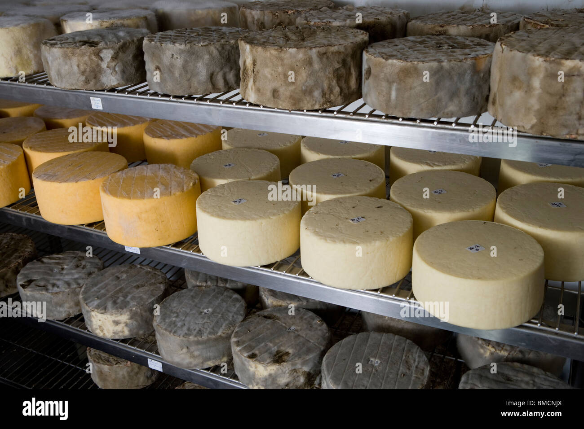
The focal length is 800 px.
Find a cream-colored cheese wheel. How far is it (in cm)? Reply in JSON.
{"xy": [478, 274], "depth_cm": 120.9}
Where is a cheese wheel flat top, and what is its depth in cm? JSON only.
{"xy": [357, 220], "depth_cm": 135.8}
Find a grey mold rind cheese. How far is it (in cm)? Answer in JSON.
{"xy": [307, 64], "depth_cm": 122.6}
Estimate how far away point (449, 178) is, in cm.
147.5
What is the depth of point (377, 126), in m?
1.20
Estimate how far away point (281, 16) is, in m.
1.49
